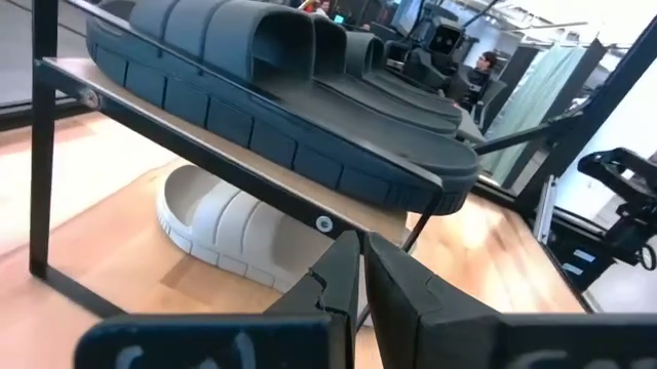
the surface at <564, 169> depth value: 68 cm
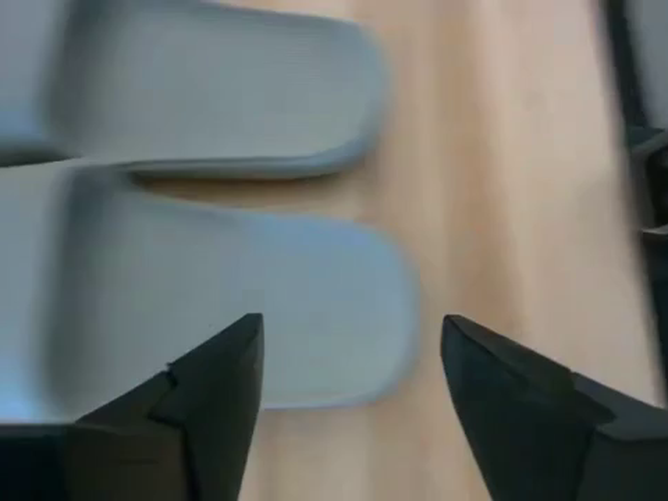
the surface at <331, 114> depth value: 24 cm
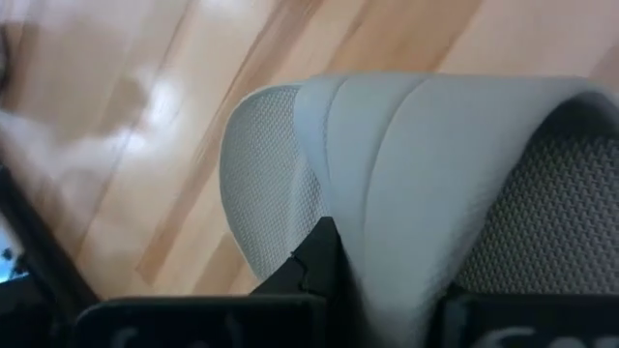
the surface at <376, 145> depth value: 8 cm
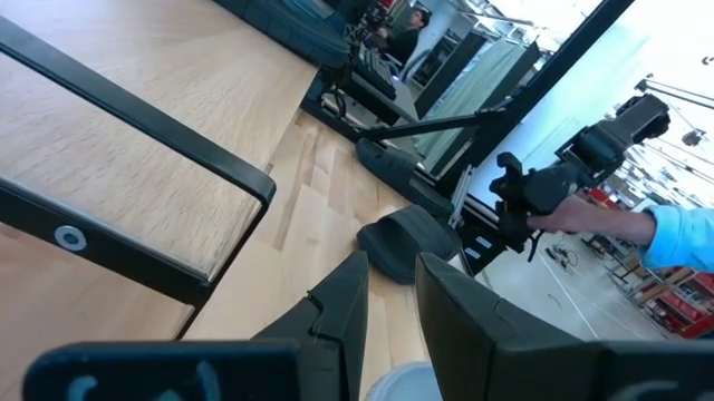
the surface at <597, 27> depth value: 64 cm
